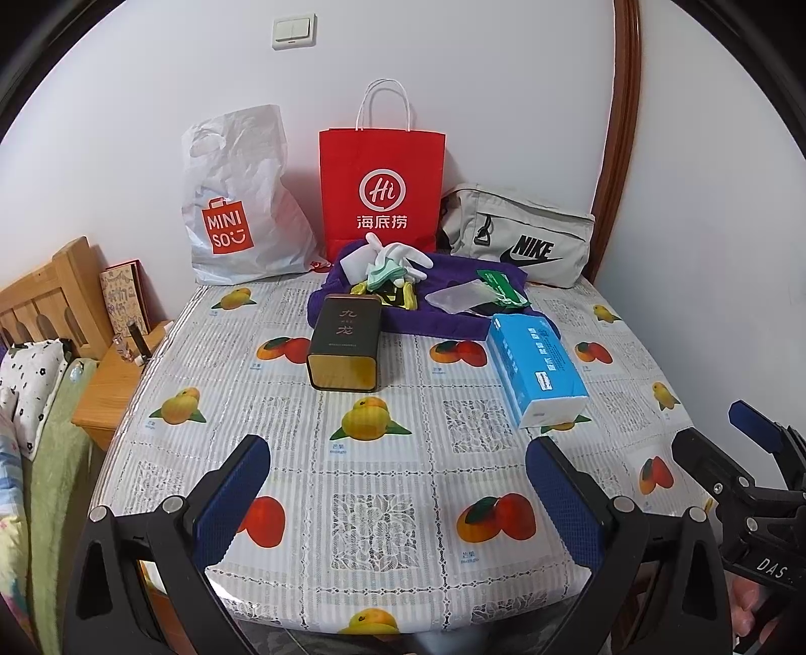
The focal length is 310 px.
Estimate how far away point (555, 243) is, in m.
0.567
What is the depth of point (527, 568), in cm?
22.0
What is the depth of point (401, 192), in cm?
52.6
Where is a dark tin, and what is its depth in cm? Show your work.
Position in the image: (345, 348)
Endpoints: (311, 340), (378, 345)
Size in pixels = √((378 - 311)² + (345 - 340)²) = 67 px
Physical size ≈ 7.7 cm
Distance = focal length × physical size / size in pixels = 310 × 7.7 / 67 = 35.6 cm
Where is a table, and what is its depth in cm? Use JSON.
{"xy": [151, 383], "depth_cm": 34.4}
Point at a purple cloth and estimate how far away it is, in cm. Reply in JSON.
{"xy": [444, 323], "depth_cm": 44.4}
